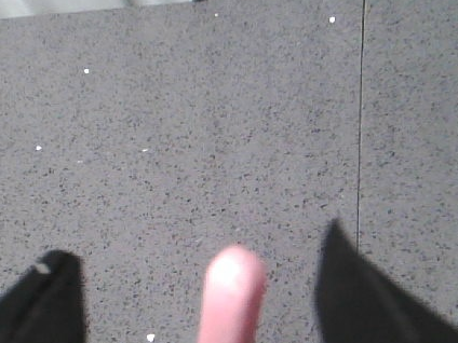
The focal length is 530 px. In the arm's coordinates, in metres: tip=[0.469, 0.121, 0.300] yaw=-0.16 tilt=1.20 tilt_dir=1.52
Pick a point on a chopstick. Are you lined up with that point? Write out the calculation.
Chopstick: pixel (229, 326)
Going straight down, the gripper lands: below the picture
Gap right in the picture ≈ 0.011 m
Gap up in the picture ≈ -0.025 m, ignoring height (the point only appears above the landing spot because of the viewpoint)
Picture right, in the arm's axes = (cos(yaw), sin(yaw)) = (cos(-0.16), sin(-0.16)) = (0.987, -0.159)
Picture up, in the arm's axes = (-sin(yaw), cos(yaw)) = (0.159, 0.987)
Move = gap right · picture right + gap up · picture up = 0.011 · (0.987, -0.159) + (-0.025) · (0.159, 0.987) = (0.007, -0.026) m
New position = tip + move = (0.469, 0.121) + (0.007, -0.026) = (0.476, 0.095) m
Distance to move = √(0.007² + (-0.026)²) = 0.027 m
Lined up (within 0.02 m)? 0.027 ≥ 0.02, so no
